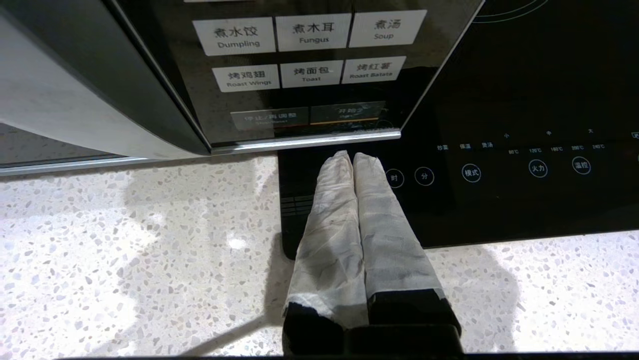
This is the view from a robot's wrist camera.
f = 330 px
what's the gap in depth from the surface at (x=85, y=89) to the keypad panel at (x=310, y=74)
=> 4.7 cm
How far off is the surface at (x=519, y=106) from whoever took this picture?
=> 21.2 cm
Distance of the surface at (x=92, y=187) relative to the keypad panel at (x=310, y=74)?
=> 15.6 cm
